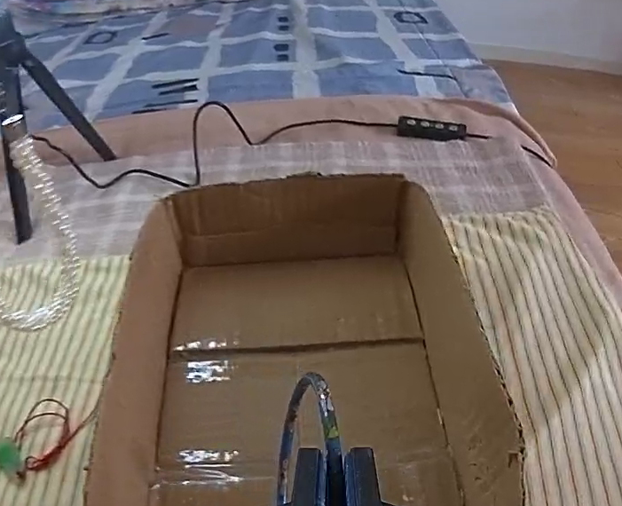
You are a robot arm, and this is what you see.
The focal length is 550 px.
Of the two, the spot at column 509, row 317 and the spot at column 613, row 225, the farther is the spot at column 613, row 225.
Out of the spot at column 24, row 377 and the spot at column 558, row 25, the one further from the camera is the spot at column 558, row 25.
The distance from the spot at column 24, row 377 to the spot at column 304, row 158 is 29.9 centimeters.
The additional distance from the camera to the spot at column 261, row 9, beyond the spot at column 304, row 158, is 49.0 centimeters.
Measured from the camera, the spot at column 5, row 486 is 24.9 centimeters away.
